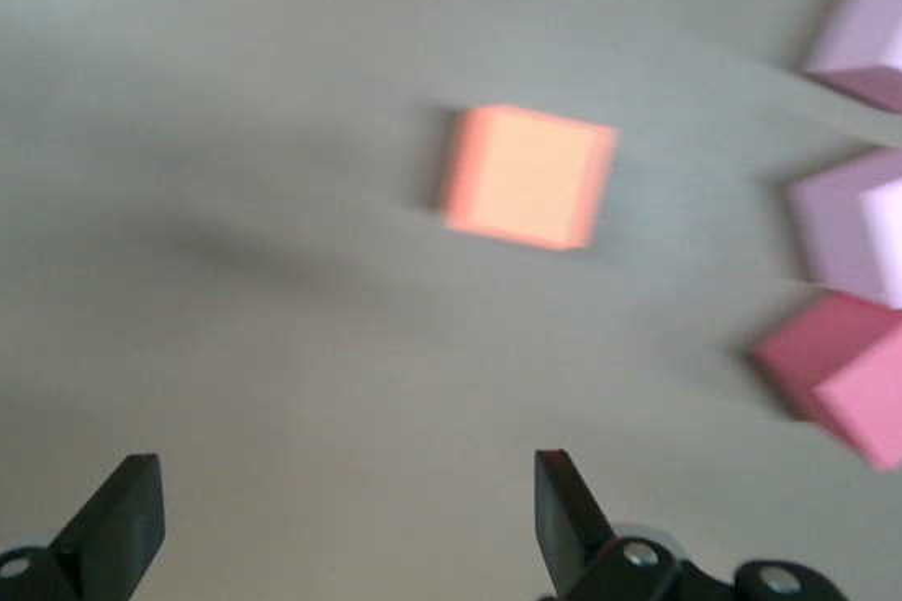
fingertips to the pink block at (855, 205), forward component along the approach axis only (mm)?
Close to 161 millimetres.
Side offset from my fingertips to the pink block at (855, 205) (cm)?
Something like 24.9 centimetres right.
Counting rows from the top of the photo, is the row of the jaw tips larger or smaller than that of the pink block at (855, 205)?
The row number is larger for the jaw tips.
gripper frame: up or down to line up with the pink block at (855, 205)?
You'd move up.
